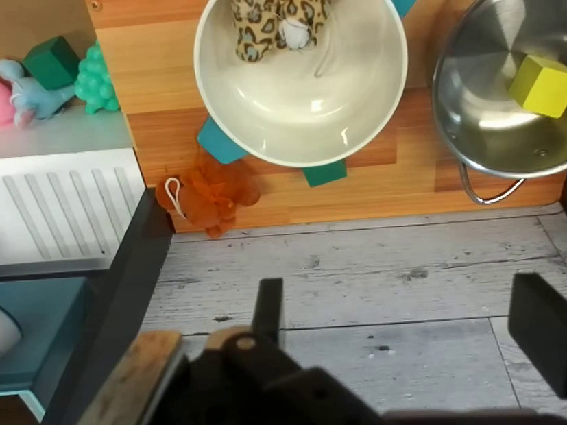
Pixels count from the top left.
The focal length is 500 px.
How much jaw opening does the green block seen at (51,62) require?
Just about 39 mm.
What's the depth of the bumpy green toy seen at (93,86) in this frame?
Somewhere near 418 mm.
